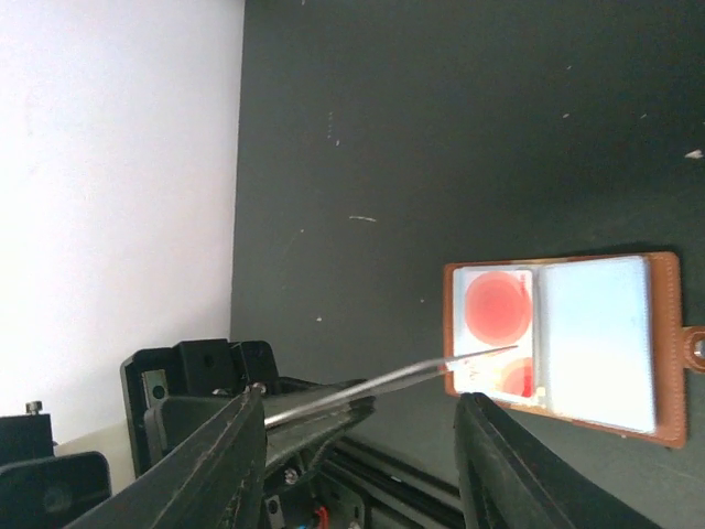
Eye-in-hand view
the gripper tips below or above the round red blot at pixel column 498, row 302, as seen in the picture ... below
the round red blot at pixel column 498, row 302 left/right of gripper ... right
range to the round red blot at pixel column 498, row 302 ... 11.9 inches
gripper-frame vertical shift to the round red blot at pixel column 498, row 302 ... 3.3 inches down
